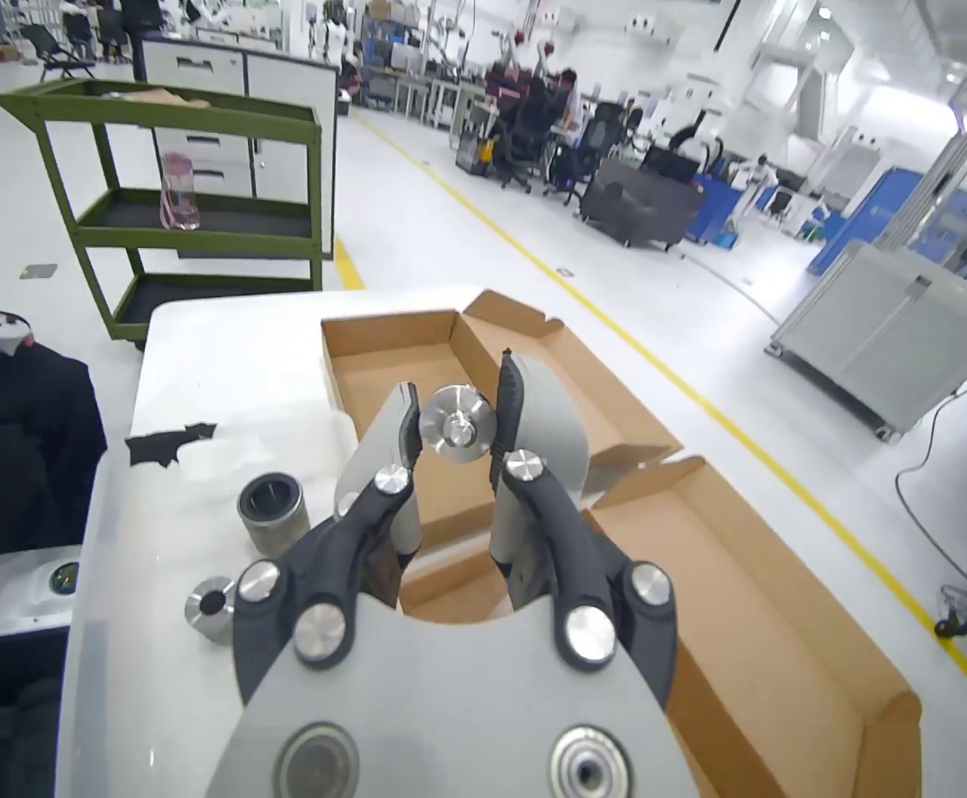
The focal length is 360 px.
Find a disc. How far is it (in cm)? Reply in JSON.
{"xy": [458, 419], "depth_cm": 11.2}
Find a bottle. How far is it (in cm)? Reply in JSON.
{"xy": [179, 211], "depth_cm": 106.3}
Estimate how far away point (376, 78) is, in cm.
477.3
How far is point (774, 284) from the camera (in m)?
3.249
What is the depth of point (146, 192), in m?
1.125
